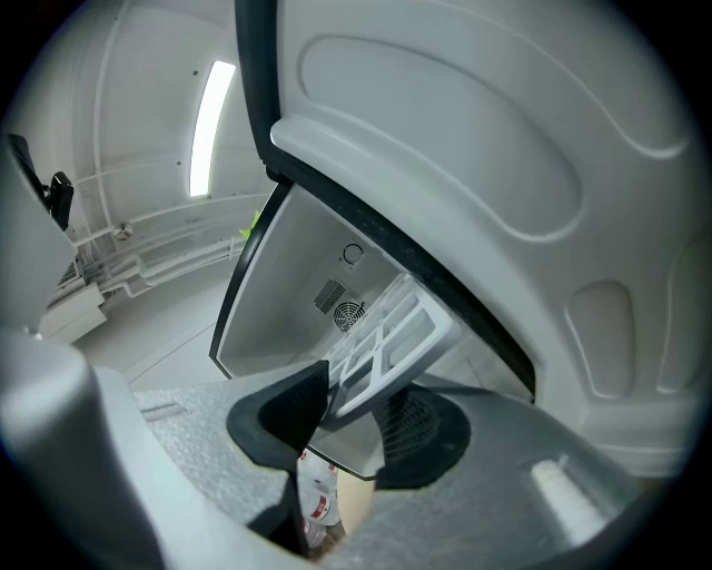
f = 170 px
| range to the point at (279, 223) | 185mm |
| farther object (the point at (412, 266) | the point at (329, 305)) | the point at (329, 305) |
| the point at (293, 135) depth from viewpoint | 90mm |
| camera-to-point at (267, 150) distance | 110mm |
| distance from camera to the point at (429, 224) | 97mm |
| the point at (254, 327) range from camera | 263mm |
